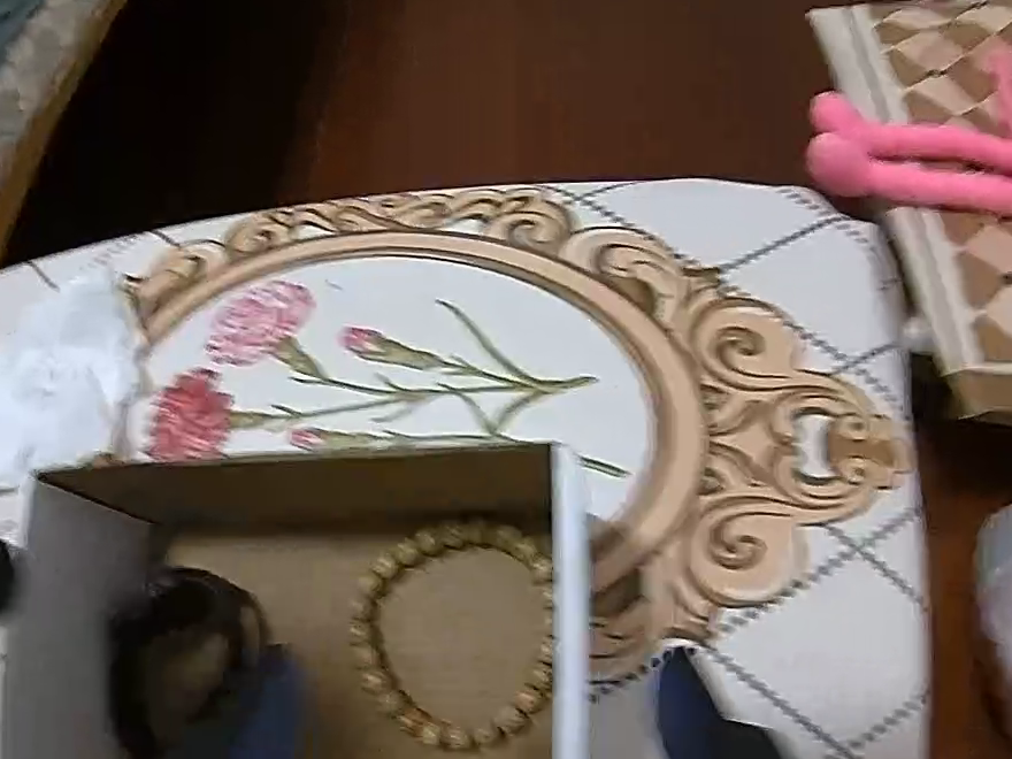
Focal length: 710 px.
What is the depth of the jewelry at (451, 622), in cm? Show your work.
True size ~ 7.6 cm
Edges: (449, 750), (453, 522)
Size in the image = sqrt((453 - 449)**2 + (750 - 522)**2) = 228 px
Depth = focal length * true size / size in the image = 710 * 7.6 / 228 = 23.7 cm
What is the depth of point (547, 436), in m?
0.250
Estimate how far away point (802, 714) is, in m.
0.205
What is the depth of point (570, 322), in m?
0.260
